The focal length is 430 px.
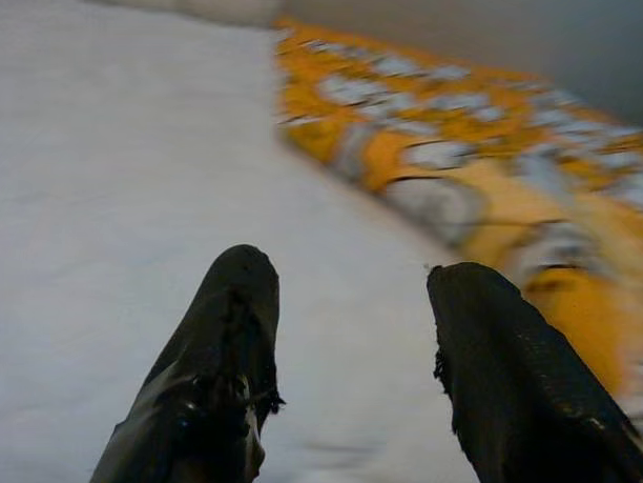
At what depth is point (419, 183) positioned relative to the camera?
0.467 meters

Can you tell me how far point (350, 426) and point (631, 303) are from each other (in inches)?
11.84

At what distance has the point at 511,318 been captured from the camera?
0.072 meters

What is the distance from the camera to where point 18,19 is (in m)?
0.828

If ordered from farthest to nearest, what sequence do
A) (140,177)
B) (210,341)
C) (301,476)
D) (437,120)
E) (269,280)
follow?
(437,120) → (140,177) → (301,476) → (269,280) → (210,341)

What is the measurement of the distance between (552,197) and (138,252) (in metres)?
0.416

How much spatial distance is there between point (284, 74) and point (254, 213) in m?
0.482

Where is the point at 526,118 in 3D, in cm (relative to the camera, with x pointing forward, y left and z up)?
(91.3, -44.0, 26.3)

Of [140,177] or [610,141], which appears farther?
[610,141]

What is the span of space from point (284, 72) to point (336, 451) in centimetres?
74.1

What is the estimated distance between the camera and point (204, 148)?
0.551 metres

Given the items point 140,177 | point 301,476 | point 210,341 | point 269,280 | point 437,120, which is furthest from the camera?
point 437,120

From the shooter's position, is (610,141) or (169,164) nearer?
(169,164)

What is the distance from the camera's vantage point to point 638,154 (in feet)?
2.828

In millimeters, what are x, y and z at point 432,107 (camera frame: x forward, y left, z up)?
(840, -218, 263)

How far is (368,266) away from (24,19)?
2.893 ft

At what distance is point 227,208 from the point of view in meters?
0.458

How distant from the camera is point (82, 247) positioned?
37.2 cm

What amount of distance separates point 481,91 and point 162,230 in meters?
0.883

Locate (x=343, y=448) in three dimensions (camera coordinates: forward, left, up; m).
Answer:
(0.295, -0.015, -0.142)

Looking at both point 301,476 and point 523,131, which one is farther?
point 523,131

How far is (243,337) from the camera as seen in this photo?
0.233 feet

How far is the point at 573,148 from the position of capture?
0.825 m
